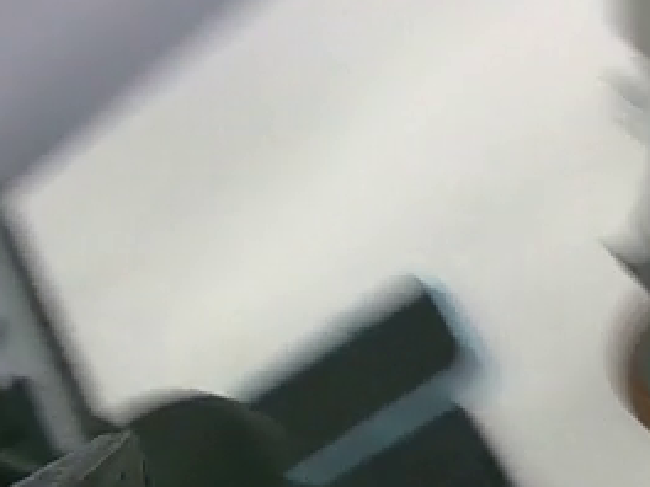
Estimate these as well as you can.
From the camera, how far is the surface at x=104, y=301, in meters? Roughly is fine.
The camera is 0.71 m from the surface at x=104, y=301.

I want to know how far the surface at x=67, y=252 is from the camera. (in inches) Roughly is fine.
It's roughly 30 in from the lens.

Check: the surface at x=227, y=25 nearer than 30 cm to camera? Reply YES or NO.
NO

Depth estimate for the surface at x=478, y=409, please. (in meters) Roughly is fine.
Looks like 0.53 m.

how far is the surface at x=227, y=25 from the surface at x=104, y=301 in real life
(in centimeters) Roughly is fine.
Around 23 cm, point to point.

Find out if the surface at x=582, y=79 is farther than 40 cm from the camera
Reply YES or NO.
YES

